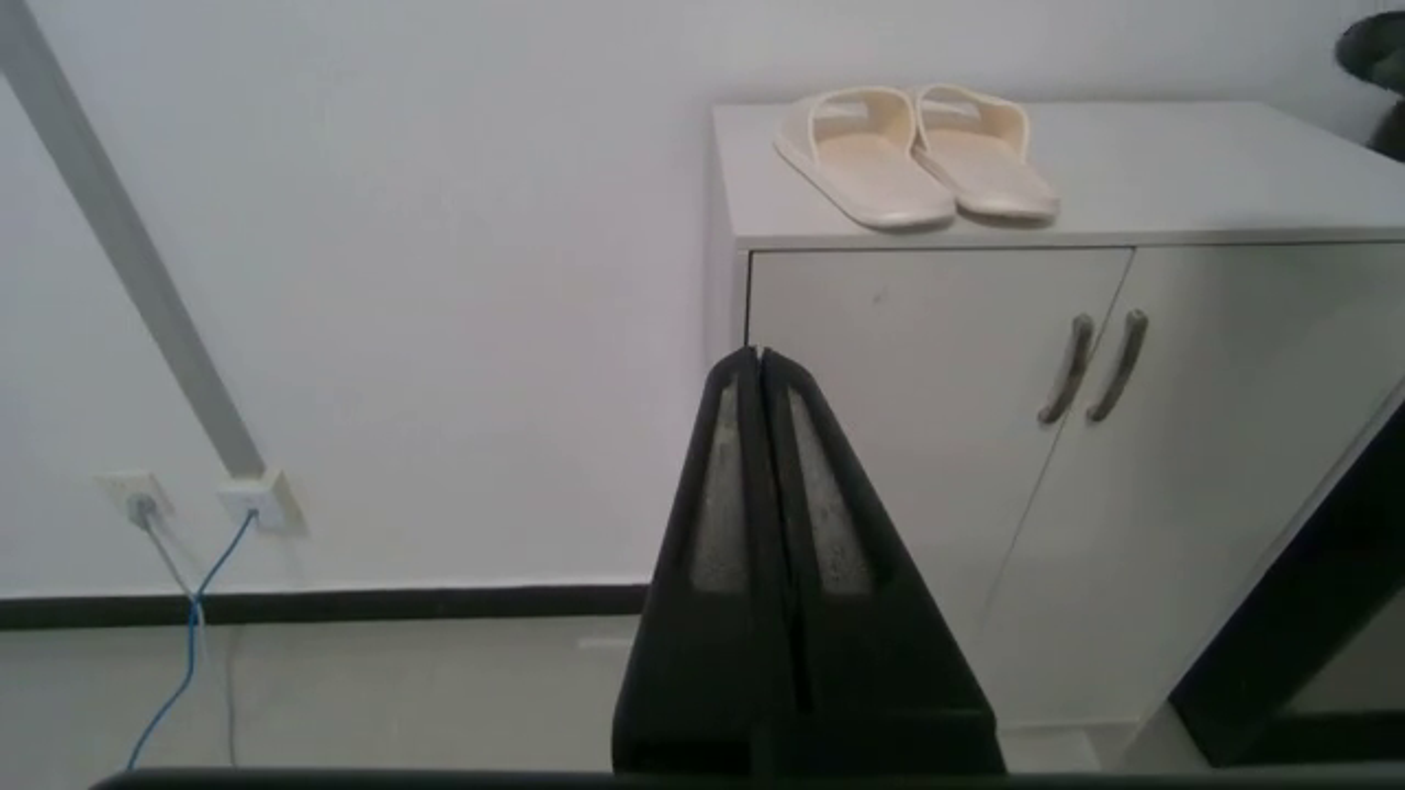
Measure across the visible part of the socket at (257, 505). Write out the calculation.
Real span ~ 6.7 cm
Edges: (229, 513), (291, 497)
Span in the image = sqrt((291 - 229)**2 + (513 - 497)**2) = 64 px
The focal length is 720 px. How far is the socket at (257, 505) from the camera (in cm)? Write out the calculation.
Depth = focal length * real span / span in the image = 720 * 6.7 / 64 = 75.4 cm
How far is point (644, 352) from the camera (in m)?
0.68
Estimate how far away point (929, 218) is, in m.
0.36
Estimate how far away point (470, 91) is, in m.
0.53
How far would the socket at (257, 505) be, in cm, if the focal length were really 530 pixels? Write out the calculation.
Depth = focal length * real span / span in the image = 530 * 6.7 / 64 = 55.5 cm
